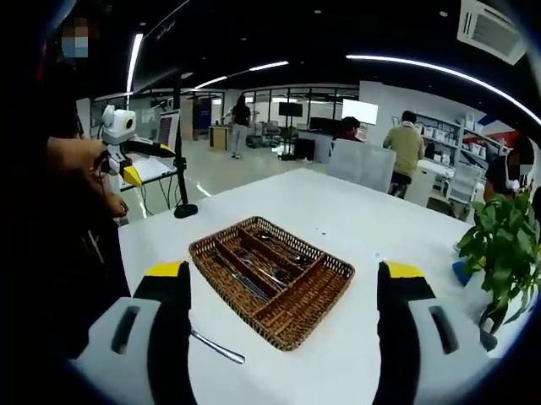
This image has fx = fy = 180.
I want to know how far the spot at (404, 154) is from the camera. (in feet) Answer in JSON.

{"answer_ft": 5.7}

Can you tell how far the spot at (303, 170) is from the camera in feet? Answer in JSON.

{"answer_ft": 4.1}

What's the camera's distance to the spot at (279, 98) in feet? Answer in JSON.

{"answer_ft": 18.6}

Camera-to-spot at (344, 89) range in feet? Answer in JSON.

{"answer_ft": 15.9}

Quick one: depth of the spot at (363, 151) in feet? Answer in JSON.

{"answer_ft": 3.5}

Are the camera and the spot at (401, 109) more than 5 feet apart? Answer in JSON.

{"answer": true}

